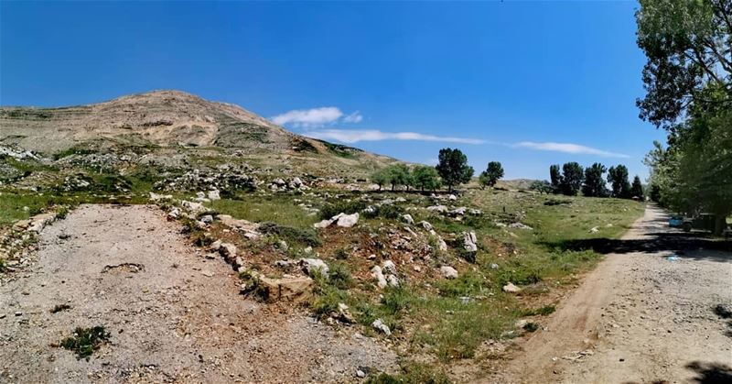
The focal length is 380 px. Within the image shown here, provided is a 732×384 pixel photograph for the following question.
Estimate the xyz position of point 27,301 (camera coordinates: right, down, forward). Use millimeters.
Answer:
(-8851, 2874, 9961)

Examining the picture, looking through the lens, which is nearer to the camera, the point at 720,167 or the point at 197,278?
the point at 197,278

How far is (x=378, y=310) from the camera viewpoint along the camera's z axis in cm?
1220

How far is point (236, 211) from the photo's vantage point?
2308 cm

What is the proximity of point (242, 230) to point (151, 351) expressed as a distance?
778 cm

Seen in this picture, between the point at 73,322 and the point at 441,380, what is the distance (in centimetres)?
901

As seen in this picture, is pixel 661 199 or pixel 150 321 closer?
pixel 150 321

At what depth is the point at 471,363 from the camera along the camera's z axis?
9.79 metres

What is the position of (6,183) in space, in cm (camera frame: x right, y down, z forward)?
(-2579, -59, 2733)

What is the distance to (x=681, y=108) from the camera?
26.3 m

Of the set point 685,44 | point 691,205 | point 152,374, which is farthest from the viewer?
point 691,205

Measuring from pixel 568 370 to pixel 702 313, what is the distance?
6430mm

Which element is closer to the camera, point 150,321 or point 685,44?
point 150,321

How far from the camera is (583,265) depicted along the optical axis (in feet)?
66.1

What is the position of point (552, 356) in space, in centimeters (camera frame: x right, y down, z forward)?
(480, 422, 981)

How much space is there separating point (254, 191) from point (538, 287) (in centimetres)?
3174

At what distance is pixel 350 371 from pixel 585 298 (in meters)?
10.1

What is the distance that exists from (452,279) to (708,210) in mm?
28955

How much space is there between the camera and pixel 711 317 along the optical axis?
1153 cm

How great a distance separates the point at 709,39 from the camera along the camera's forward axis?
23.0 m

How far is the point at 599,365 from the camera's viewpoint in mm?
9039

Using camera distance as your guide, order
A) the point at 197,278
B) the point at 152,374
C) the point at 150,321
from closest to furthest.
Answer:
the point at 152,374 → the point at 150,321 → the point at 197,278

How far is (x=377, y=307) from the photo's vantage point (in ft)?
40.9
